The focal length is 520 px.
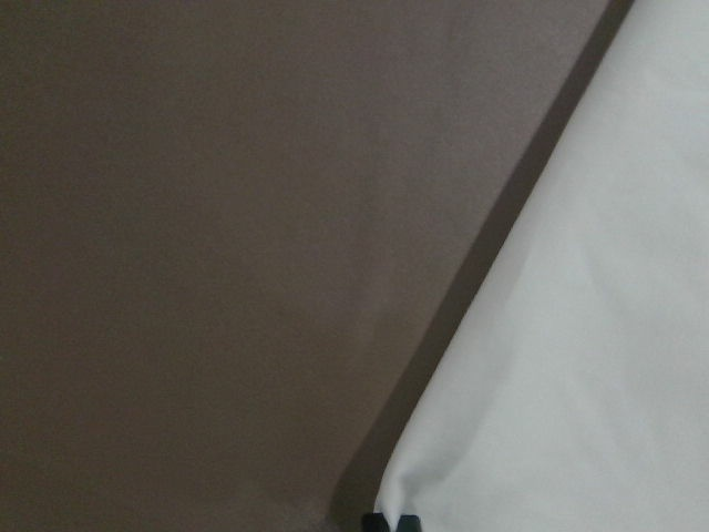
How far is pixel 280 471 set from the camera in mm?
152

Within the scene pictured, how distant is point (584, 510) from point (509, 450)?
3.9 cm

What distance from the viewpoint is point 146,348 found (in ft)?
0.47

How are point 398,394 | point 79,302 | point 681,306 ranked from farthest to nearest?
1. point 681,306
2. point 398,394
3. point 79,302

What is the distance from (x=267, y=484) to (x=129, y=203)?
0.09 m

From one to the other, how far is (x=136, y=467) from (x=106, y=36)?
4.61 inches

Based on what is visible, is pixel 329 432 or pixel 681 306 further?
pixel 681 306

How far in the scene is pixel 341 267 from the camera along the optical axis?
15.5 centimetres

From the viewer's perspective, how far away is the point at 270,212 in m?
0.15

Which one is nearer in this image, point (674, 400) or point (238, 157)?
point (238, 157)

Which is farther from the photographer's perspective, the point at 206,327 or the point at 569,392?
the point at 569,392

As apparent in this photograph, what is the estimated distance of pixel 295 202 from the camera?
0.496 feet

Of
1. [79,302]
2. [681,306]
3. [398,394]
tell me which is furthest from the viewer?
[681,306]

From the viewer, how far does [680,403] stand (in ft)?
0.61

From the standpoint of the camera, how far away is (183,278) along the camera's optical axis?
5.68 inches

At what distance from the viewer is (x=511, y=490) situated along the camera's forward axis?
0.561 feet

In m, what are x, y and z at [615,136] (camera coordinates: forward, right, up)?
(0.176, 0.089, 0.045)

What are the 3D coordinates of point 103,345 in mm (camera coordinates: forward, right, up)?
(139, -68, -21)

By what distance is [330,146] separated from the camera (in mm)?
153

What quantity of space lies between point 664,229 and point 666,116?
0.04 metres

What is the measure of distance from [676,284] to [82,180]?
0.19 meters

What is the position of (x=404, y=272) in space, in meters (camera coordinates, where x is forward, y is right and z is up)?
(0.160, 0.015, -0.001)

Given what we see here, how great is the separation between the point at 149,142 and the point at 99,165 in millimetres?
14
